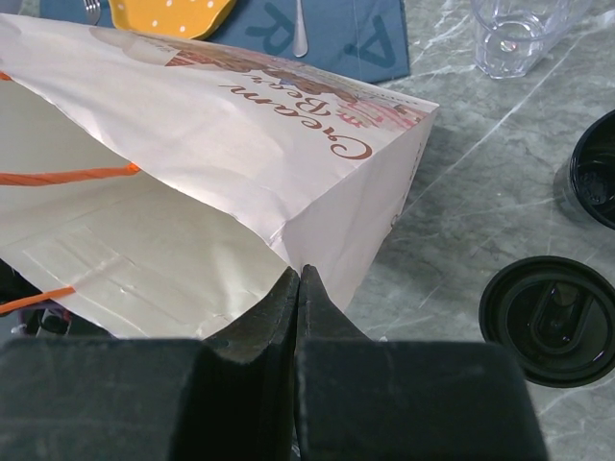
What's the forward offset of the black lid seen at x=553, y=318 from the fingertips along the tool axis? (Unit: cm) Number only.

3

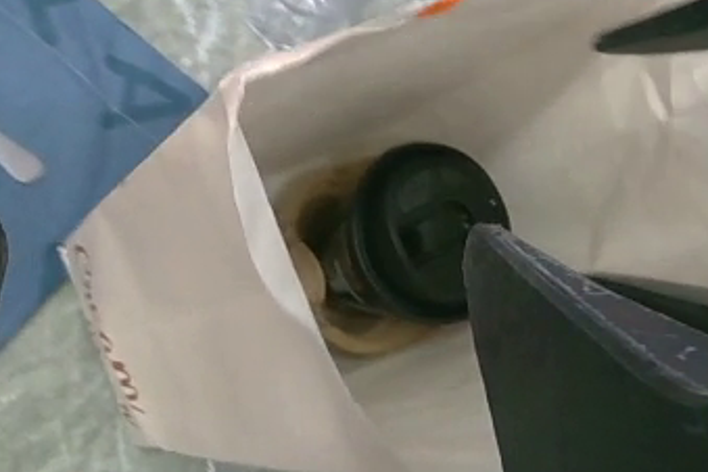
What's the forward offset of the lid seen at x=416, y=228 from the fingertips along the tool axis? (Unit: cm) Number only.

13

